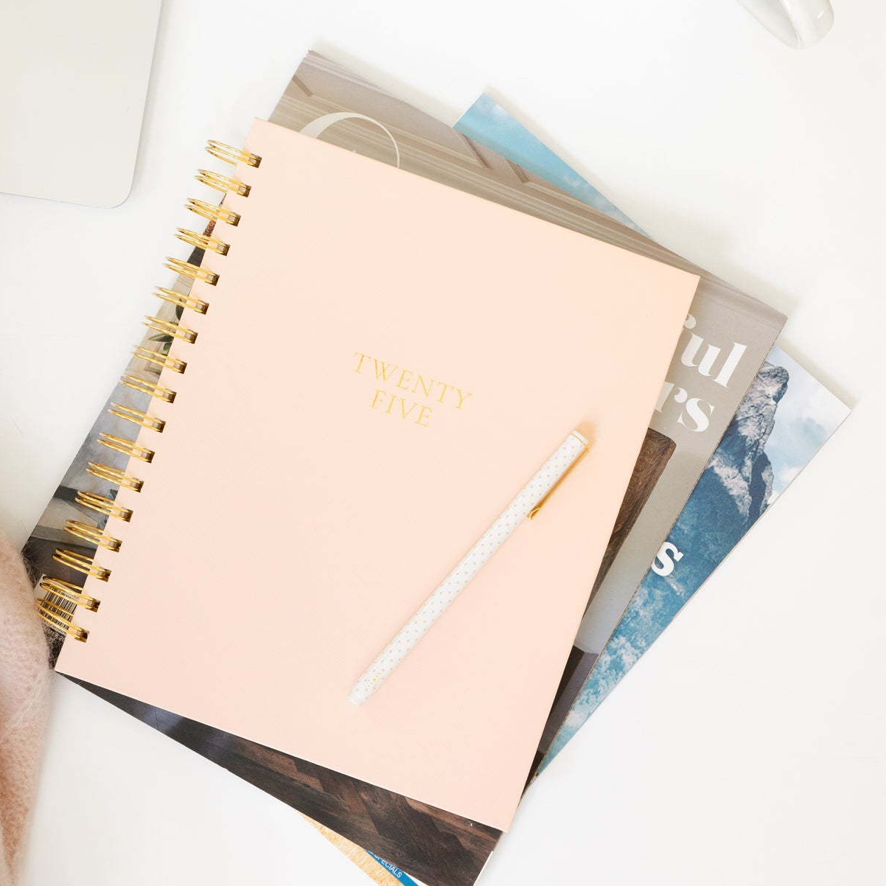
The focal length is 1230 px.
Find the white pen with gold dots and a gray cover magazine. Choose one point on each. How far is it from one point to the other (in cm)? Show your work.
White pen with gold dots: at (471, 564), depth ≈ 48.4 cm
Gray cover magazine: at (663, 451), depth ≈ 50.5 cm
Offset across the image ≈ 9.3 cm
Depth offset = 50.5 - 48.4 = 2.1 cm
Total distance = √(offset across the image² + depth offset²) = √(9.3² + 2.1²) = 9.5 cm
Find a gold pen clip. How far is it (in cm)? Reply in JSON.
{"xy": [560, 478], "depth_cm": 48.4}
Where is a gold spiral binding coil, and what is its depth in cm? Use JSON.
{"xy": [103, 504], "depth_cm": 49.4}
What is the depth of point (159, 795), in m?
0.514
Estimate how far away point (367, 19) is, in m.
0.516
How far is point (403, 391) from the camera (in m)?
0.487
